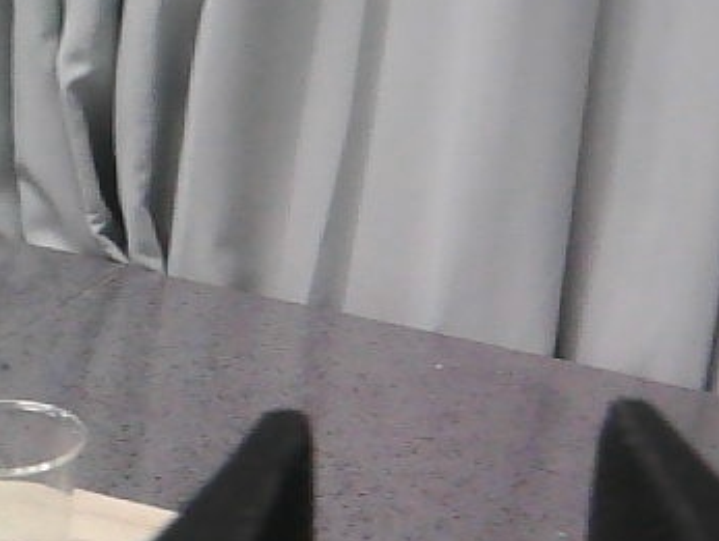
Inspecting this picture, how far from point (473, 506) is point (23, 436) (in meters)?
0.231

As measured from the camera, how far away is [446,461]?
21.72 inches

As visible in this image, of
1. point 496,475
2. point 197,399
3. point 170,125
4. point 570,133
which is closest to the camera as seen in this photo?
point 496,475

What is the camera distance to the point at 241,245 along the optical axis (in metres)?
0.769

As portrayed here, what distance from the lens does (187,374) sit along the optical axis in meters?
0.609

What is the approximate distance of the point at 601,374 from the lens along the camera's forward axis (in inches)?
28.04

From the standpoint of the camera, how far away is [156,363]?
0.618 metres

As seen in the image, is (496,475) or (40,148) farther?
(40,148)

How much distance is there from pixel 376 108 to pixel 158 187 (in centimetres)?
16.8

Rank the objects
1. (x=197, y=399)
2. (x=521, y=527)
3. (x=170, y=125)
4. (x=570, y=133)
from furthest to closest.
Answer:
(x=170, y=125) → (x=570, y=133) → (x=197, y=399) → (x=521, y=527)

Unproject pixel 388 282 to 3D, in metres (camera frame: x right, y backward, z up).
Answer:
(0.022, -0.759, -0.009)

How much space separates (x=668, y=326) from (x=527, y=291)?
10.3 centimetres

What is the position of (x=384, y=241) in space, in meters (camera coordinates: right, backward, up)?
(0.018, -0.757, 0.022)

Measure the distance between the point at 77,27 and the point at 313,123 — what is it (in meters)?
0.172

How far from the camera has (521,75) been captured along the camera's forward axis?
2.237 ft

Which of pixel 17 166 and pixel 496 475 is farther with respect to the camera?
pixel 17 166

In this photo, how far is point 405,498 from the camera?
0.509 metres

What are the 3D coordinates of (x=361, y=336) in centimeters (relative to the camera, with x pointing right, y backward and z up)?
(0.2, -71.1, -4.6)

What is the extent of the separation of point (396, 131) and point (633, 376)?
246 mm

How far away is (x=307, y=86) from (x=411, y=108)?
78 millimetres

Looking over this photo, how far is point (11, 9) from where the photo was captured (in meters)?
0.758

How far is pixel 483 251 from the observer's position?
72.1 centimetres
